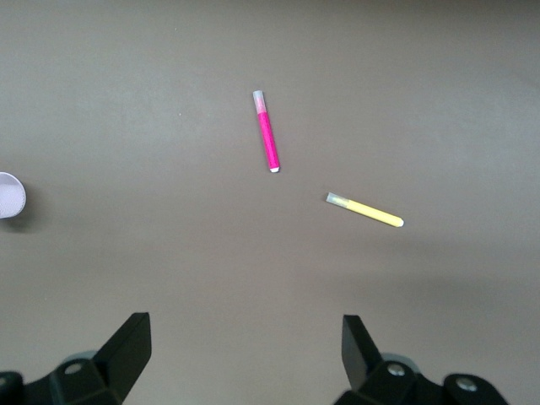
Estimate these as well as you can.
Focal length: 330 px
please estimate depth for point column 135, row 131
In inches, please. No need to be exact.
About 22 in.
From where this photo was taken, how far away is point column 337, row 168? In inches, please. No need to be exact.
About 21 in.
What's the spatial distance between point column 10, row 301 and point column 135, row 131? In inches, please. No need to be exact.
About 16 in.
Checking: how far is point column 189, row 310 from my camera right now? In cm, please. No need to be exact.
About 59 cm.
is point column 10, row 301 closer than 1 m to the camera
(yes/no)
Yes.
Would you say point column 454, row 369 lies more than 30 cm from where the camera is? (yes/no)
Yes.
